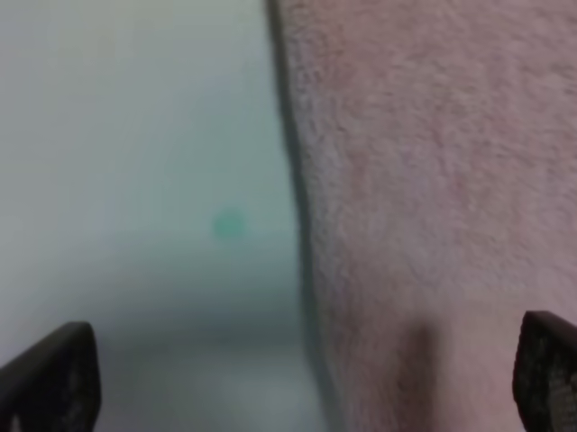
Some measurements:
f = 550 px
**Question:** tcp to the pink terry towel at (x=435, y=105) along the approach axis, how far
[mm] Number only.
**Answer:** 37

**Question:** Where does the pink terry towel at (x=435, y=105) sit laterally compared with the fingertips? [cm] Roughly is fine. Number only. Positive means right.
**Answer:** 3

